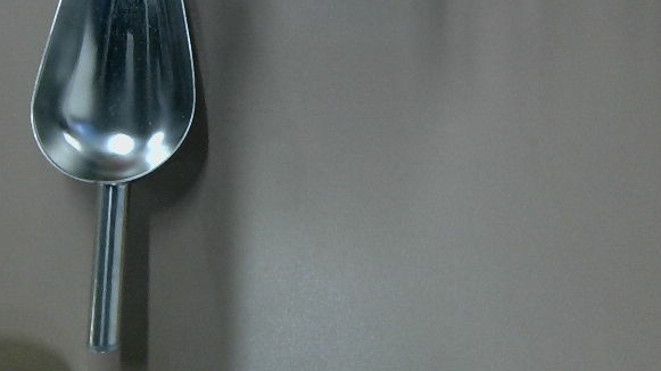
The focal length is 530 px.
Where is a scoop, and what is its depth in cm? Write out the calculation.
Pixel: (113, 102)
Edges: (32, 128), (159, 165)
Size in pixels = √((159 − 32)² + (165 − 128)²) = 132 px
True size ≈ 7.7 cm
Distance = focal length × true size / size in pixels = 530 × 7.7 / 132 = 30.9 cm
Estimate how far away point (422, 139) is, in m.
0.352
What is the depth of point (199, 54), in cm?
35.3
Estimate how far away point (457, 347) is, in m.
0.352
